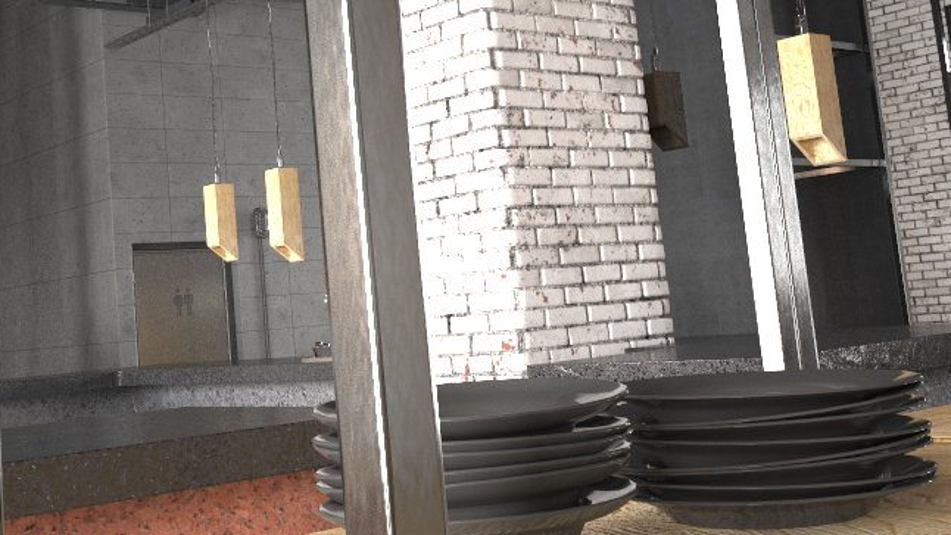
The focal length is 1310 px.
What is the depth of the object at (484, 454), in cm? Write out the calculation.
Edges: (313, 446), (621, 440)
Physical size ≈ 24.9 cm
Size in pixels = √((621 - 313)² + (446 - 440)²) = 308 px
Distance from the camera = focal length · physical size / size in pixels = 1310 · 24.9 / 308 = 105.9 cm
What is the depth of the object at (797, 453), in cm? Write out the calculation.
Edges: (629, 459), (926, 443)
Physical size ≈ 28.4 cm
Size in pixels = √((926 - 629)² + (459 - 443)²) = 297 px
Distance from the camera = focal length · physical size / size in pixels = 1310 · 28.4 / 297 = 125.3 cm
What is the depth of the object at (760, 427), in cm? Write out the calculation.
Edges: (632, 434), (919, 403)
Physical size ≈ 27.7 cm
Size in pixels = √((919 - 632)² + (434 - 403)²) = 289 px
Distance from the camera = focal length · physical size / size in pixels = 1310 · 27.7 / 289 = 125.6 cm
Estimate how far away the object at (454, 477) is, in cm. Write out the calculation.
Edges: (323, 481), (628, 455)
Physical size ≈ 24.7 cm
Size in pixels = √((628 - 323)² + (481 - 455)²) = 306 px
Distance from the camera = focal length · physical size / size in pixels = 1310 · 24.7 / 306 = 105.7 cm
